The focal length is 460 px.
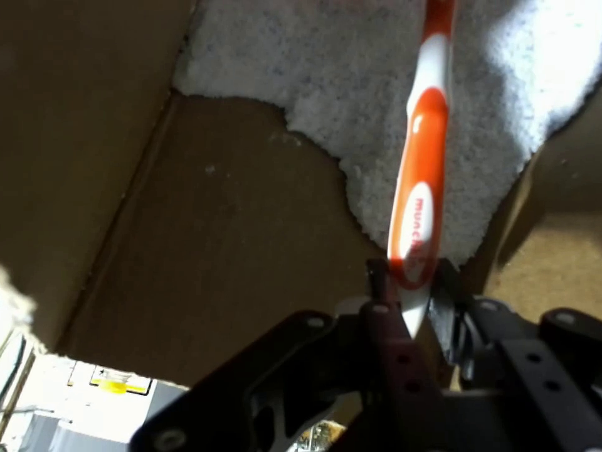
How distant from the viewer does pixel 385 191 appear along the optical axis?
0.673 feet

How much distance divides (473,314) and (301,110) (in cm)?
11.6

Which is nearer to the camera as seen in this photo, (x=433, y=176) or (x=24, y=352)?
(x=433, y=176)

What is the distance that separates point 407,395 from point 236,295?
3.68 inches

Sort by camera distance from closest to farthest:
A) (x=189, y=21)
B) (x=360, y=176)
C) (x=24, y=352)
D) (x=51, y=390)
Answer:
1. (x=189, y=21)
2. (x=360, y=176)
3. (x=51, y=390)
4. (x=24, y=352)

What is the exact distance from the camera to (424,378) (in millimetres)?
90

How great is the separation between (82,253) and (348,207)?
113 mm

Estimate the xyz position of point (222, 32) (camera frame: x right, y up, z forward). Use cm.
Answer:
(-2.9, 7.4, 17.8)

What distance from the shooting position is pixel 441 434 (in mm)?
73

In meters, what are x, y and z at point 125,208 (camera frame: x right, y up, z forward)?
(-0.058, 0.006, 0.157)

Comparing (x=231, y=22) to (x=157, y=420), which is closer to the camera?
(x=157, y=420)

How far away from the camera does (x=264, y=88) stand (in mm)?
192

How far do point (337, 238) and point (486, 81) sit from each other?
0.302 feet

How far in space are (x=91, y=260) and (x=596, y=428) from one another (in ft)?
0.45

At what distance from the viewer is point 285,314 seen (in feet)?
0.58

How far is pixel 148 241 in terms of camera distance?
15.8 cm

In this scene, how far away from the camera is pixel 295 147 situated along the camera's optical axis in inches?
7.96

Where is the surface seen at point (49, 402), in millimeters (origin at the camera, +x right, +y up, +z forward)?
(-780, -550, 1478)

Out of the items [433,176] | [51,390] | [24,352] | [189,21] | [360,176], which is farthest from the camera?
[24,352]

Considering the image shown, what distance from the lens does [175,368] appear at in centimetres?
15.0

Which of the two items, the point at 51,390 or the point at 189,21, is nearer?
the point at 189,21

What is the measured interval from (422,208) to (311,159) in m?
0.07

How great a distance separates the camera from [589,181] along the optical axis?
0.17 m
